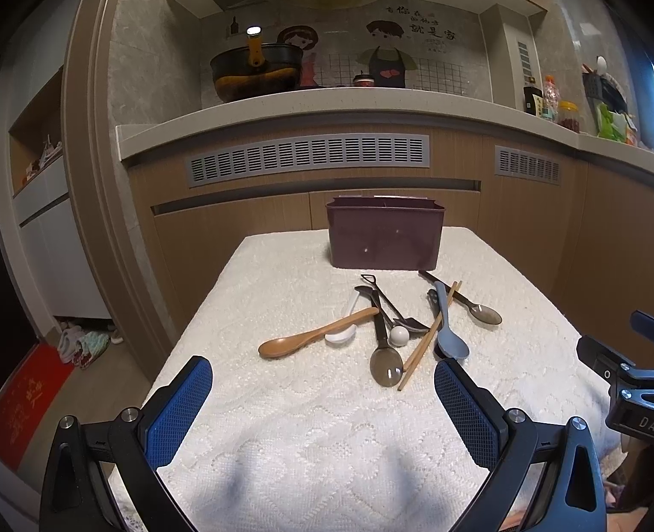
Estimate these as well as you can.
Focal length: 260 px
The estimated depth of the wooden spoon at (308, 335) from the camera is 11.0 inches.
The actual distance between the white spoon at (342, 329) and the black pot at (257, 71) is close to 28.7 inches.
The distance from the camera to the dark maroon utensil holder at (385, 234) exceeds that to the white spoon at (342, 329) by 4.3 inches.
